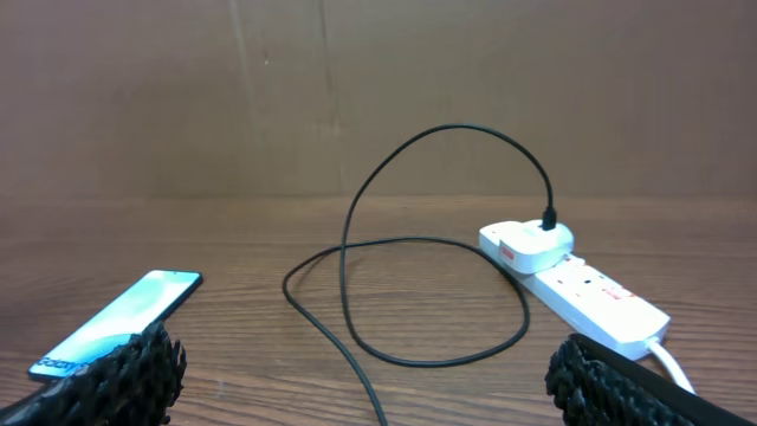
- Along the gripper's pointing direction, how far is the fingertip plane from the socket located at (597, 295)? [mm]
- 211 mm.
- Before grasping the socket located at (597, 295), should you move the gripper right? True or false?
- True.
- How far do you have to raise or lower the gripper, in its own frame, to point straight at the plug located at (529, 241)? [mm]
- 114 mm down.
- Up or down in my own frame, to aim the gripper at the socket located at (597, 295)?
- Down.
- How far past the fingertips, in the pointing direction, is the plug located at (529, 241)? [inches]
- 10.4 in.
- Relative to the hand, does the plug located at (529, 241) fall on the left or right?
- Right.
